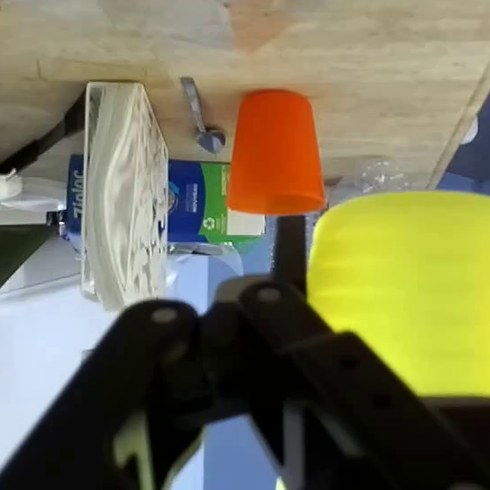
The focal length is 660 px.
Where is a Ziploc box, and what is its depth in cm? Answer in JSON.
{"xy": [201, 204], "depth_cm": 67.4}
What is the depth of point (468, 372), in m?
0.134
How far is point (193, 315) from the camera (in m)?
0.117
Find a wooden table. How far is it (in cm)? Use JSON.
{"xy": [428, 44], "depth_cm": 42.7}
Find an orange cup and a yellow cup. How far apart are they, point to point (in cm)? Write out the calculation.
Orange cup: at (275, 156), depth ≈ 48.6 cm
Yellow cup: at (433, 293), depth ≈ 14.1 cm
Difference in the image plane ≈ 6.4 cm
Depth difference = 48.6 - 14.1 = 34.5 cm
Distance = √(difference in the image plane² + depth difference²) = √(6.4² + 34.5²) = 35.1 cm
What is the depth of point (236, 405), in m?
0.120
